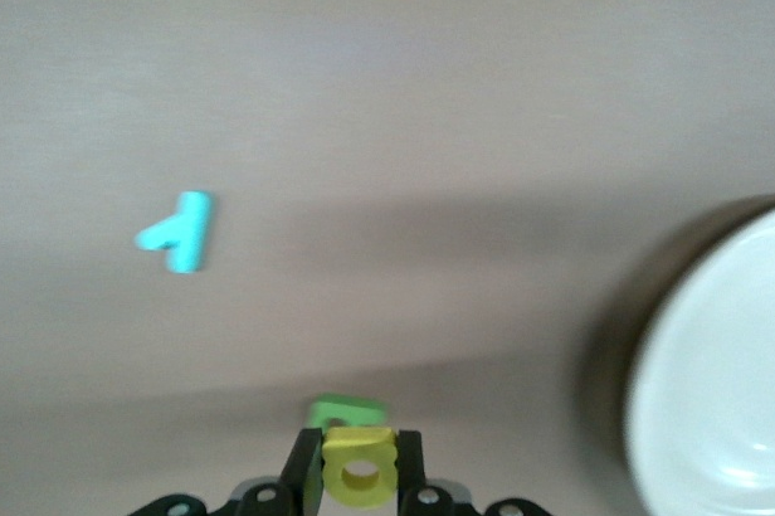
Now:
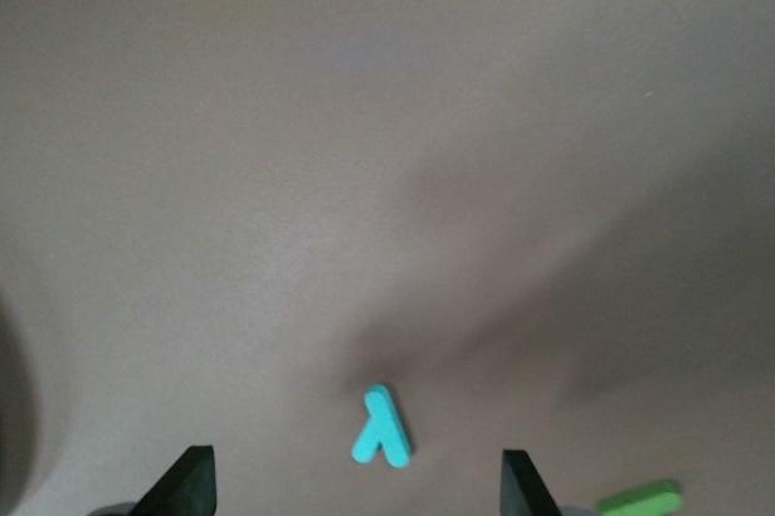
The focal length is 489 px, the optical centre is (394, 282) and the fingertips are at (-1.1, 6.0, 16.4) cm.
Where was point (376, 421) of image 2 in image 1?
[180, 221]
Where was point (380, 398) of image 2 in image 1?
[199, 203]
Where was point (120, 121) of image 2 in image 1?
out of view
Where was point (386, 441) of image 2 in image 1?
[178, 244]
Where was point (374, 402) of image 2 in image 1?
[191, 203]
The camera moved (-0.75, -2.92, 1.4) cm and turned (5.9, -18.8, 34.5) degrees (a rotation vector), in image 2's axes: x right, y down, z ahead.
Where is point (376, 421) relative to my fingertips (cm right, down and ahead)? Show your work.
Same point in image 1: (180, 221)
Lens distortion: small
With the camera's turn undone = (180, 221) rotated by (-5.9, 18.8, -34.5) degrees = (361, 348)
Shift in y = 348 - 421 = -73 px
Pixels from centre = 348 - 282 = 66 px
Depth = (focal length × move down - pixels from centre × move ahead) / shift = (489 × (-2.92) - 66 × 1.4) / (-73) = (-1427.88 - 92.4) / (-73) = -1520.28 / (-73) = 20.8 cm
Right of the camera = (x - centre x) × depth / focal length = (376 - 394) × 20.8 / 489 = -0.8 cm
Down from the camera = (y - centre y) × depth / focal length = (421 - 282) × 20.8 / 489 = 5.9 cm
From the fingertips = (right, down, depth) - fingertips = (-0.8, 5.9, 20.8) - (-1.1, 6.0, 16.4) = (0.3, -0.1, 4.4) cm
If I closed now, would that point be between the fingertips? no
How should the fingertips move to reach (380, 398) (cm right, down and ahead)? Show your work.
Same point in image 1: (199, 203)
Lens distortion: small
With the camera's turn undone = (199, 203) rotated by (-5.9, 18.8, -34.5) degrees = (365, 325)
Shift in y = 325 - 398 = -73 px
Pixels from centre = 325 - 282 = 43 px
Depth = (focal length × move down - pixels from centre × move ahead) / shift = (489 × (-2.92) - 43 × 1.4) / (-73) = (-1427.88 - 60.2) / (-73) = -1488.08 / (-73) = 20.4 cm
Right of the camera = (x - centre x) × depth / focal length = (380 - 394) × 20.4 / 489 = -0.6 cm
Down from the camera = (y - centre y) × depth / focal length = (398 - 282) × 20.4 / 489 = 4.8 cm
From the fingertips = (right, down, depth) - fingertips = (-0.6, 4.8, 20.4) - (-1.1, 6.0, 16.4) = (0.5, -1.2, 4.0) cm
If I closed now, would that point be between the fingertips? no
